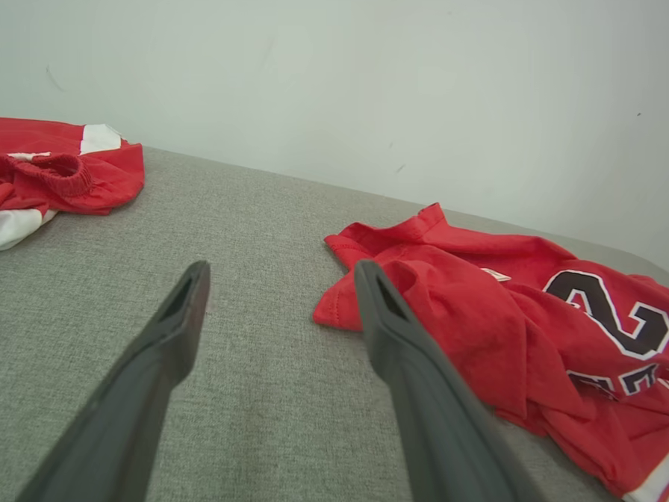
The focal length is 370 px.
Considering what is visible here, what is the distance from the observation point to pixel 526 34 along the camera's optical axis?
0.561 metres

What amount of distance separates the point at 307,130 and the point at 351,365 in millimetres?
442

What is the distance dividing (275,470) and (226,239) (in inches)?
6.30

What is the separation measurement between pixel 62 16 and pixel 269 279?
0.500 metres

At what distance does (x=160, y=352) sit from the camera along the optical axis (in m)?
0.073

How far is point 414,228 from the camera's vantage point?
28.8 centimetres

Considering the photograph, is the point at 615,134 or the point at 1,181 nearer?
the point at 1,181

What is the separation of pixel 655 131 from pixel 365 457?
0.804 metres

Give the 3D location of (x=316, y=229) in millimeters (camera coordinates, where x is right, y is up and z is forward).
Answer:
(-17, 19, 323)

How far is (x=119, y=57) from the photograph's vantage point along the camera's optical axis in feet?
1.512

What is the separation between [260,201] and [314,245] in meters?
0.079

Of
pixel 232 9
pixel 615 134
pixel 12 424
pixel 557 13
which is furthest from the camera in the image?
pixel 615 134

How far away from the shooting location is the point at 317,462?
0.554 ft

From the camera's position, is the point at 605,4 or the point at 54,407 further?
the point at 605,4

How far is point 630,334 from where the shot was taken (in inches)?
9.69

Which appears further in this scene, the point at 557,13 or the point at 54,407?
the point at 557,13

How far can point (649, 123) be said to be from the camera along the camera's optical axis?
67.7 cm

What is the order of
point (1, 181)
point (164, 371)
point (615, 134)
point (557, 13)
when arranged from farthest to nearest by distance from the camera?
point (615, 134)
point (557, 13)
point (1, 181)
point (164, 371)

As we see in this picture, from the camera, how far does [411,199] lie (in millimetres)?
674

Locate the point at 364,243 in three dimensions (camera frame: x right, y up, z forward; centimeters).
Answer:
(2.3, 0.6, 29.5)

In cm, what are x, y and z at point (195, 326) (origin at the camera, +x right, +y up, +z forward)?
(-3.4, -1.9, 8.6)

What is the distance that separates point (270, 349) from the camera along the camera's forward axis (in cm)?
20.4

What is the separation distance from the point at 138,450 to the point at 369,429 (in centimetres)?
15.0
